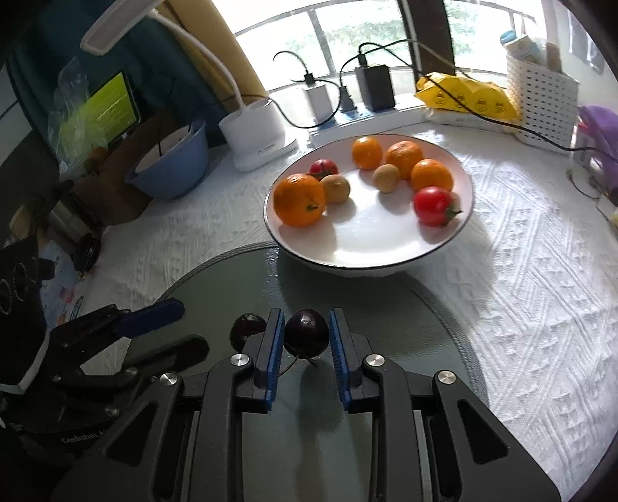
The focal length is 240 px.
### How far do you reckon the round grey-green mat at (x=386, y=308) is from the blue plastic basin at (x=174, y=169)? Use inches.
12.9 inches

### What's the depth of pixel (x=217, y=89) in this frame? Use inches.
12.6 inches

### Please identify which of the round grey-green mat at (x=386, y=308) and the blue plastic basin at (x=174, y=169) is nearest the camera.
the round grey-green mat

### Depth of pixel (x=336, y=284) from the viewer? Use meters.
0.169 meters

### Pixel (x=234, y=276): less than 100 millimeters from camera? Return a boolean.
false

